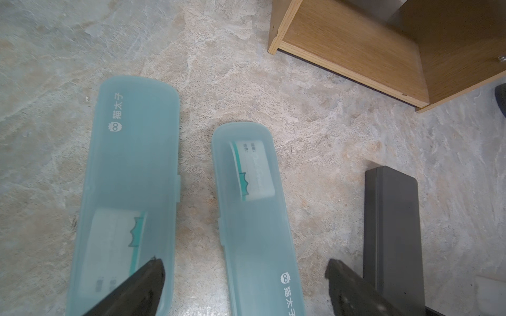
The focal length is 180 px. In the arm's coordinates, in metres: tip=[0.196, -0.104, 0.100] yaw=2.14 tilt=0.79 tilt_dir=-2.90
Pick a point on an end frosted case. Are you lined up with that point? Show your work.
End frosted case: at (255, 235)
Where the gripper would land if it went straight down: (221, 243)
Gap right in the picture ~ 0.035 m
Gap up in the picture ~ 0.006 m
Picture right, in the arm's axes = (cos(yaw), sin(yaw)) = (cos(2.14), sin(2.14)) = (-0.539, 0.842)
Picture up, in the arm's axes = (-sin(yaw), cos(yaw)) = (-0.842, -0.539)
Move = gap right * picture right + gap up * picture up = 0.035 * (-0.539, 0.842) + 0.006 * (-0.842, -0.539) = (-0.024, 0.026) m
New position = tip + move = (0.196, -0.104) + (-0.024, 0.026) = (0.172, -0.078) m
Length of the move = sqrt((-0.024)**2 + 0.026**2) = 0.035 m
Lined up (within 0.02 m)? 0.035 >= 0.02, so no
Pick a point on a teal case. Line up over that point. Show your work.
Teal case: at (132, 181)
Where the gripper would land if it went straight down: (221, 243)
Gap right in the picture ~ -0.081 m
Gap up in the picture ~ 0.052 m
Picture right, in the arm's axes = (cos(yaw), sin(yaw)) = (cos(2.14), sin(2.14)) = (-0.539, 0.842)
Picture up, in the arm's axes = (-sin(yaw), cos(yaw)) = (-0.842, -0.539)
Move = gap right * picture right + gap up * picture up = -0.081 * (-0.539, 0.842) + 0.052 * (-0.842, -0.539) = (0.000, -0.096) m
New position = tip + move = (0.196, -0.104) + (0.000, -0.096) = (0.196, -0.200) m
Length of the move = sqrt(0.000**2 + (-0.096)**2) = 0.096 m
Already lined up (within 0.02 m)? 0.096 >= 0.02, so no
